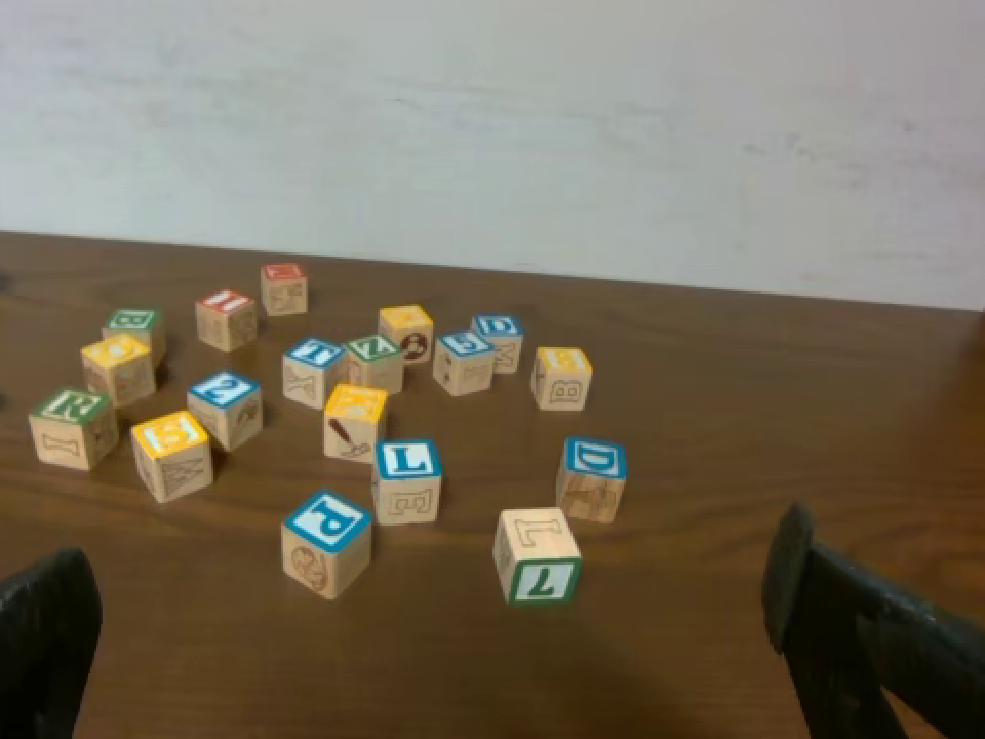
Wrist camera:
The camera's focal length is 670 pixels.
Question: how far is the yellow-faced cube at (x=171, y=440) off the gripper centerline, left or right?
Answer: 5.0 in to the left to line up with the yellow-faced cube at (x=171, y=440).

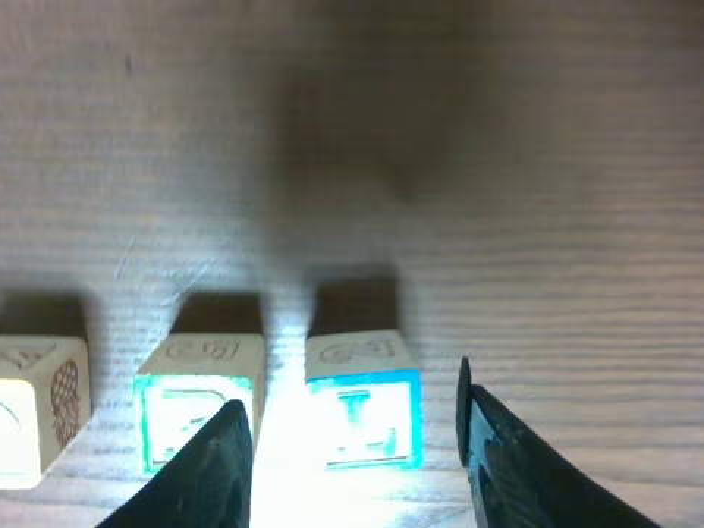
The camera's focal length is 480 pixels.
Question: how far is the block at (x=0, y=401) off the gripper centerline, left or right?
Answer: 3.3 in to the left to line up with the block at (x=0, y=401).

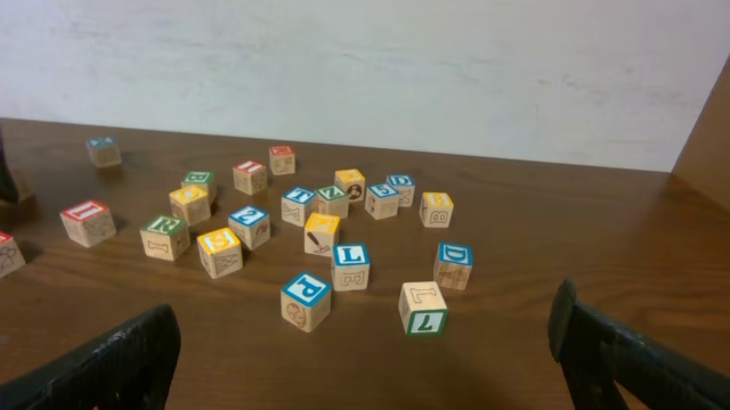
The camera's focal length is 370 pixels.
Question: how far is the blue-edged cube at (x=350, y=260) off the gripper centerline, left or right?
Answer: 0.4 in to the left to line up with the blue-edged cube at (x=350, y=260).

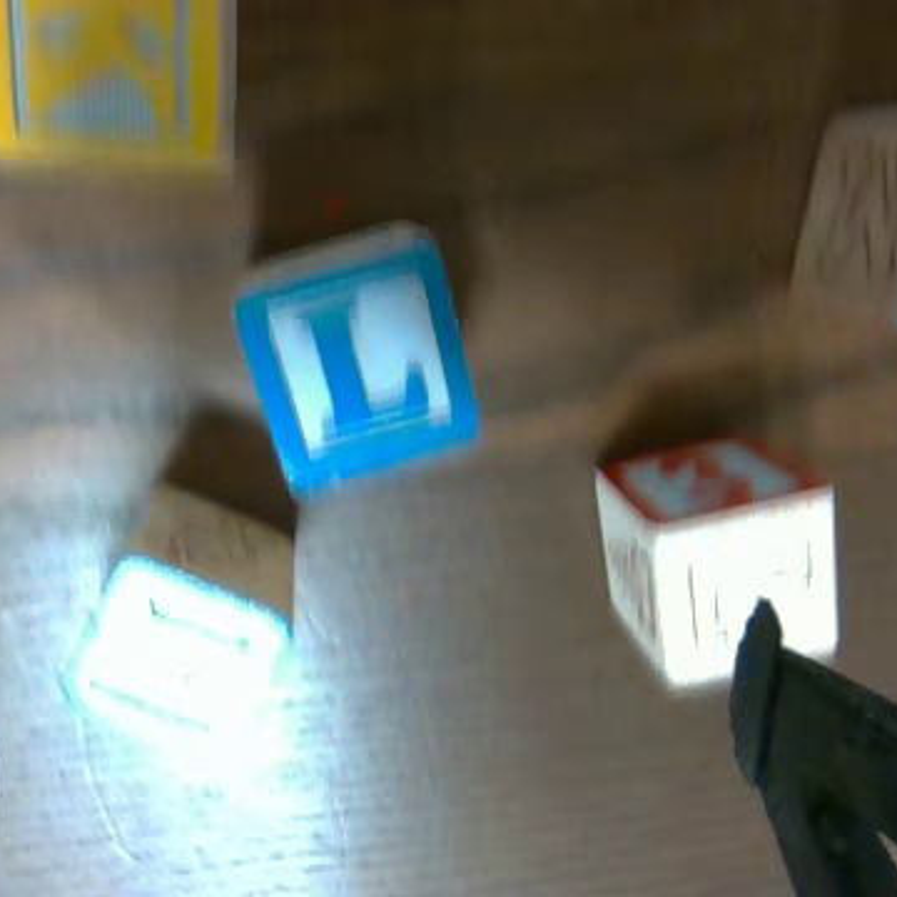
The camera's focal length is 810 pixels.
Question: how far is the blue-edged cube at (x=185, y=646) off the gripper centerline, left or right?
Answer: 1.0 in to the left to line up with the blue-edged cube at (x=185, y=646).

